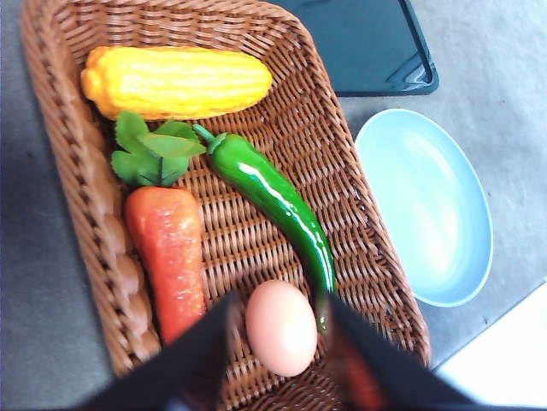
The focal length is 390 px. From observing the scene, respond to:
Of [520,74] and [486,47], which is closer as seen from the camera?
[486,47]

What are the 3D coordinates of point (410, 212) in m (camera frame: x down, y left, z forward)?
(0.008, -0.132, 0.408)

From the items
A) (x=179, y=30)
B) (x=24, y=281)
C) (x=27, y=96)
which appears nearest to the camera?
(x=24, y=281)

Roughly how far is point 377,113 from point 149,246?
11.94 inches

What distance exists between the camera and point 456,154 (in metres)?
0.450

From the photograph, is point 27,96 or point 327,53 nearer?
point 27,96

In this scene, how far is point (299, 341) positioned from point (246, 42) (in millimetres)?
221

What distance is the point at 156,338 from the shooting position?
0.711 feet

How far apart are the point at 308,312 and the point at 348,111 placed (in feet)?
0.763

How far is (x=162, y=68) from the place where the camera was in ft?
0.765

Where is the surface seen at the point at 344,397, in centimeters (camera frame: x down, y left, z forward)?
(4.7, -1.5, 9.6)

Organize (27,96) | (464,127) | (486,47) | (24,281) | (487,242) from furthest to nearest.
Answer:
(486,47), (464,127), (487,242), (27,96), (24,281)

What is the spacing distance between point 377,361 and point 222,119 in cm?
25.4

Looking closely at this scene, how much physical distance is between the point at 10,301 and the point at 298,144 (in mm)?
214

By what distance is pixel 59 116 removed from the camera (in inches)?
7.49

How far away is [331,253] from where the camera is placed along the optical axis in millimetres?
292

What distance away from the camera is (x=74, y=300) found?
0.226 m

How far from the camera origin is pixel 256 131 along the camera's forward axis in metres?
0.317

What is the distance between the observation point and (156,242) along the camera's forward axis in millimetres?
216

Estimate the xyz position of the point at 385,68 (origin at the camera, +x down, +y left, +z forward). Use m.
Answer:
(-0.158, -0.117, 0.450)

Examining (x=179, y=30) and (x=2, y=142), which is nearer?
(x=2, y=142)

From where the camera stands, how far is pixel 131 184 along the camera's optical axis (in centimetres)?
22.8

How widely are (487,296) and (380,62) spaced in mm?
290
